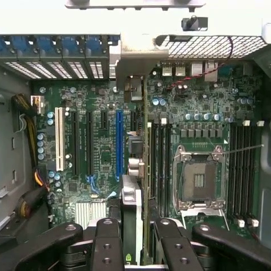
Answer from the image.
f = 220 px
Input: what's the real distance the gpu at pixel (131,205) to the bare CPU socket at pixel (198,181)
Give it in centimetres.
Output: 22.2 centimetres.
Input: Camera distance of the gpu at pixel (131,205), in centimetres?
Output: 12.6 centimetres.
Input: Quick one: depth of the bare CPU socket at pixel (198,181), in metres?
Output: 0.326 metres.
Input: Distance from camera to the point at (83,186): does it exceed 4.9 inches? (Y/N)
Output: Y.
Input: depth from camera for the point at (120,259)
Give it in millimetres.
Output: 74 millimetres.
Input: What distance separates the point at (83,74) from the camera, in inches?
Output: 10.5 inches.
